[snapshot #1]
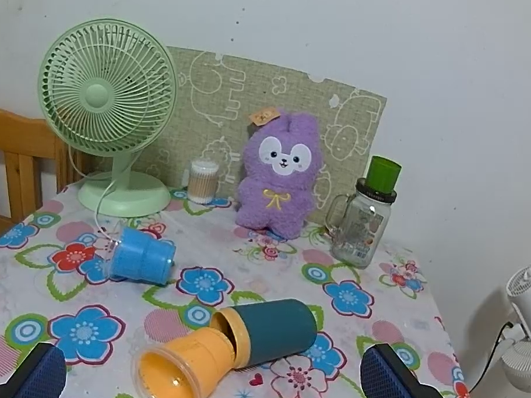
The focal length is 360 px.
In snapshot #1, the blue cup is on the left.
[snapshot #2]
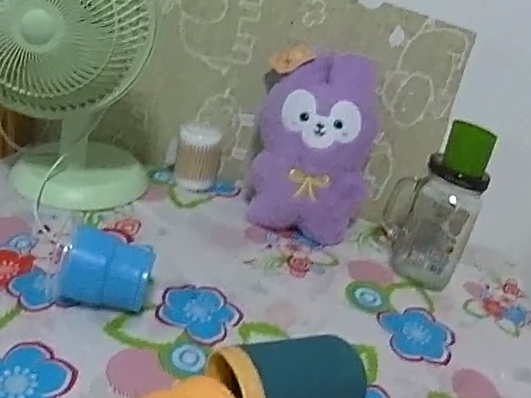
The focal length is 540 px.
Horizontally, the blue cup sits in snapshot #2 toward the left.
